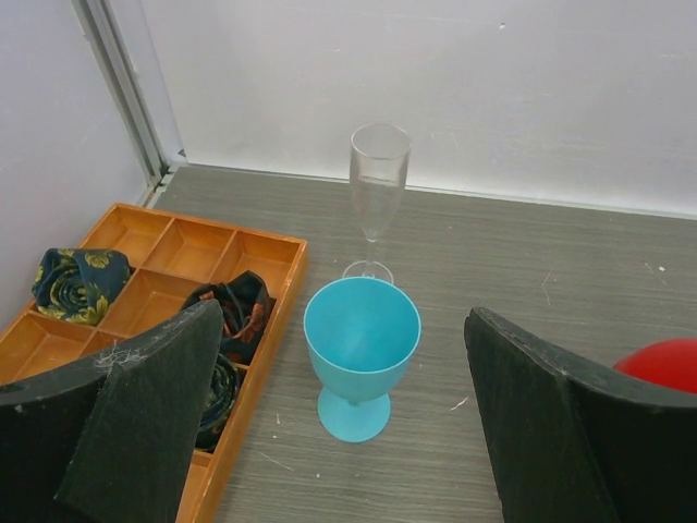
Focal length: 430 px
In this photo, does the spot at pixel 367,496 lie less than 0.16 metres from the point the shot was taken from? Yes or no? No
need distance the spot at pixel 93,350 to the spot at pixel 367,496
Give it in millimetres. 304 millimetres
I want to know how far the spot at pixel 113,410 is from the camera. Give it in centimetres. 8.1 centimetres
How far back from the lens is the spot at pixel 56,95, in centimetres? 48.3 centimetres
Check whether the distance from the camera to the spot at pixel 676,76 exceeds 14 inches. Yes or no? Yes
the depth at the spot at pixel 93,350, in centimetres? 42.6 centimetres
